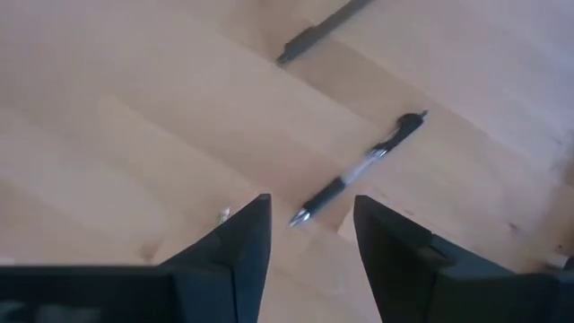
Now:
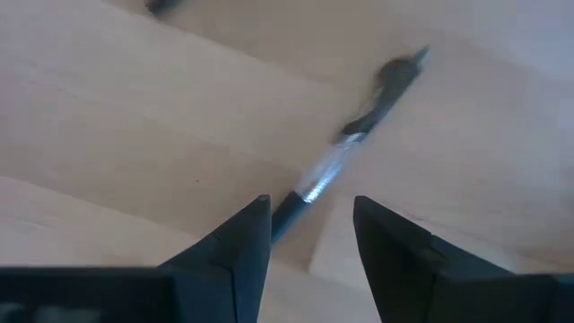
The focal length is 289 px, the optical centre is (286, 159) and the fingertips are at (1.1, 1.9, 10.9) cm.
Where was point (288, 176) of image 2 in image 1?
[335, 169]
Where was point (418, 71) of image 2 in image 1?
[421, 122]
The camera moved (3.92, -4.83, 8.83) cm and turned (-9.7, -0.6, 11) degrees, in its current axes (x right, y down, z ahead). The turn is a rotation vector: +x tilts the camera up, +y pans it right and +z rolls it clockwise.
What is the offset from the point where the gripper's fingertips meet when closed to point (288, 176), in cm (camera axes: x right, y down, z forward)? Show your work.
Same point in image 1: (335, 169)
Lens distortion: small
With the camera's turn undone = (335, 169) rotated by (9.7, 0.6, -11) degrees = (335, 110)
Parallax in y = 110 - 176 = -66 px
Pixels from centre = 110 - 159 = -49 px
Depth = (focal length × move down - pixels from centre × move ahead) / parallax = (289 × (-4.83) - (-49) × 8.83) / (-66) = (-1395.87 - (-432.67)) / (-66) = -963.2 / (-66) = 14.6 cm
Right of the camera = (x - centre x) × depth / focal length = (288 - 286) × 14.6 / 289 = 0.1 cm
Down from the camera = (y - centre y) × depth / focal length = (176 - 159) × 14.6 / 289 = 0.9 cm
Offset = (right, down, depth) - fingertips = (0.1, 0.9, 14.6) - (1.1, 1.9, 10.9) = (-1.0, -1.0, 3.7) cm
Is that point where the fingertips would close? no
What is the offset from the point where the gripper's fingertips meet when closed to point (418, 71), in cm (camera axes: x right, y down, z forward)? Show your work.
Same point in image 1: (421, 122)
Lens distortion: small
With the camera's turn undone = (421, 122) rotated by (9.7, 0.6, -11) degrees = (416, 43)
Parallax in y = 43 - 71 = -28 px
Pixels from centre = 43 - 159 = -116 px
Depth = (focal length × move down - pixels from centre × move ahead) / parallax = (289 × (-4.83) - (-116) × 8.83) / (-28) = (-1395.87 - (-1024.28)) / (-28) = -371.59 / (-28) = 13.3 cm
Right of the camera = (x - centre x) × depth / focal length = (418 - 286) × 13.3 / 289 = 6.1 cm
Down from the camera = (y - centre y) × depth / focal length = (71 - 159) × 13.3 / 289 = -4.0 cm
Offset = (right, down, depth) - fingertips = (6.1, -4.0, 13.3) - (1.1, 1.9, 10.9) = (5.0, -5.9, 2.4) cm
Is that point where the fingertips would close? no
